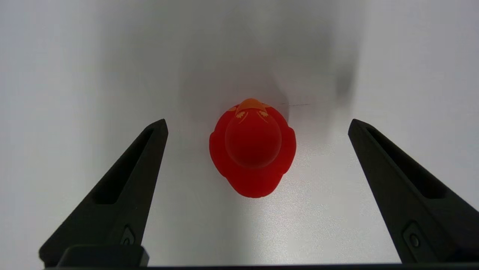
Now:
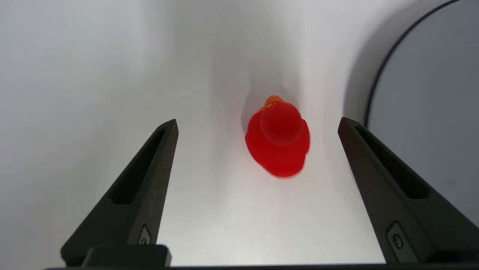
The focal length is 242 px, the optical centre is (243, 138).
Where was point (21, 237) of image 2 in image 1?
[247, 17]
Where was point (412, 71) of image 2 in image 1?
out of view
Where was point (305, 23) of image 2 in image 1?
out of view
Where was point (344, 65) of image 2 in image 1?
out of view
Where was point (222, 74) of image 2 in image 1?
out of view
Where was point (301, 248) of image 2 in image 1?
out of view
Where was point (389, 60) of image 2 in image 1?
out of view
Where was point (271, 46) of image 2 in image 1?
out of view
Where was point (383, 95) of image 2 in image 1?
out of view
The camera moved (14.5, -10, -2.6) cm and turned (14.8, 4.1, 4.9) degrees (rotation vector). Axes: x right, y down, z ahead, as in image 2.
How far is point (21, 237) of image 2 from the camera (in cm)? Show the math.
Match in image 1: (247, 17)
Lens distortion: small
Corrected for the turn = (247, 17) rotated by (-14.8, -4.1, -4.9) degrees = (223, 88)
Shift in x = 223 - 21 = 202 px
Pixels from centre = 223 - 243 = -20 px
Depth = (focal length * move right - pixels from centre * move ahead) / shift = (242 * 14.5 - (-20) * (-2.6)) / 202 = (3509 - 52) / 202 = 3457 / 202 = 17.1 cm
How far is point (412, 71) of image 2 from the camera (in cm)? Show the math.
Match in image 1: out of view, so can't triangulate
Depth by eye ≈ 18.8 cm
